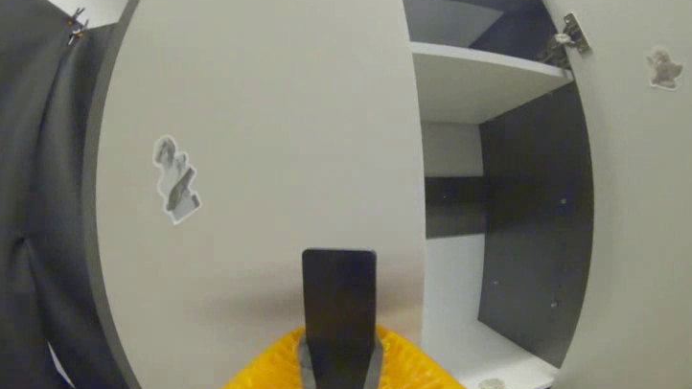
Q1. I need to know: is the spot at column 462, row 158 over 10 inches from the camera? True or false?
A1. true

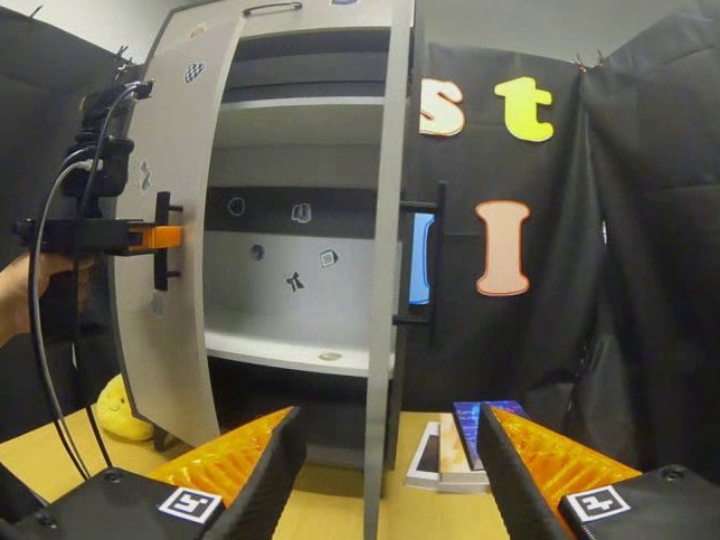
Q2. I need to know: is the shoe cabinet @ column 301, row 187 over 50 inches from the camera? True or false?
A2. false

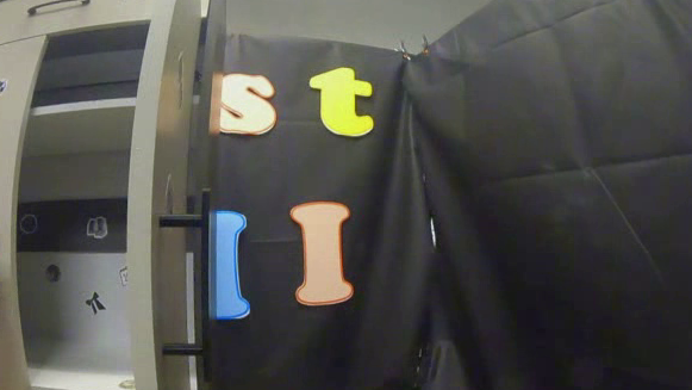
Q3. I need to know: is the pale shoe cabinet @ column 68, row 23 over 30 inches from the camera? True or false?
A3. false

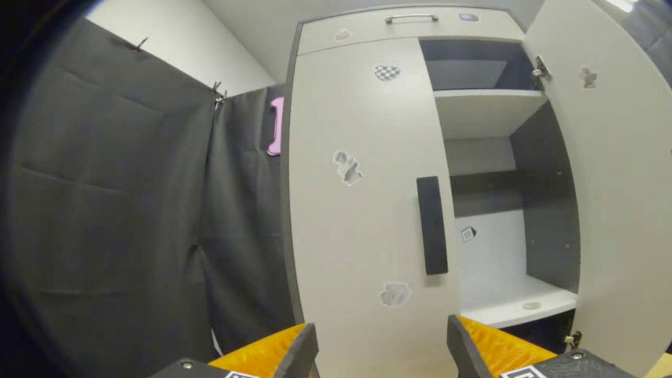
Q4. I need to know: is the spot at column 236, row 304 over 100 inches from the camera? True or false?
A4. false

